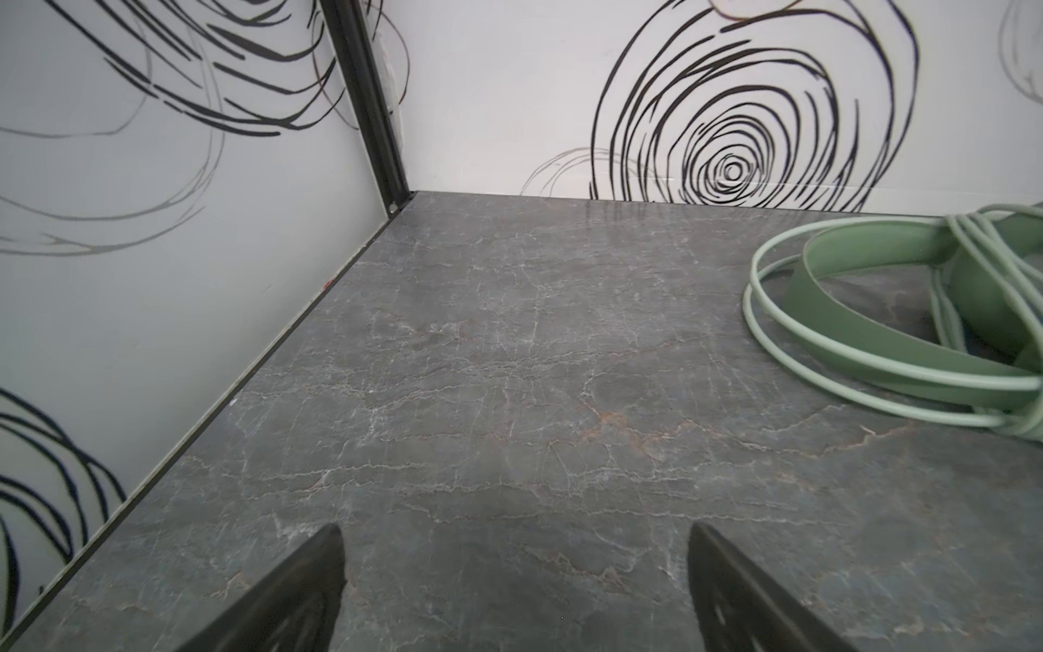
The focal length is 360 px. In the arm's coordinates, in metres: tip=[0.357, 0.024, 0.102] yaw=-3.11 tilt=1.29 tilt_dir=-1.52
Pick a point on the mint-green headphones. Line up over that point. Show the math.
Mint-green headphones: pixel (903, 362)
Where the gripper would land: (527, 628)
Gap right in the image ≈ 0.211 m
Gap up in the image ≈ 0.100 m
Image right, in the arm's axes = (cos(yaw), sin(yaw)) = (cos(-3.11), sin(-3.11)) = (-1.000, -0.032)
Image up, in the arm's axes = (-sin(yaw), cos(yaw)) = (0.032, -1.000)
Move = gap right * image right + gap up * image up = 0.211 * (-1.000, -0.032) + 0.100 * (0.032, -1.000) = (-0.208, -0.107) m
Goal = tip + move = (0.357, 0.024) + (-0.208, -0.107) = (0.149, -0.083) m
Distance to move = sqrt((-0.208)^2 + (-0.107)^2) = 0.234 m
Lined up to begin with (within 0.02 m)? 0.234 >= 0.02, so no
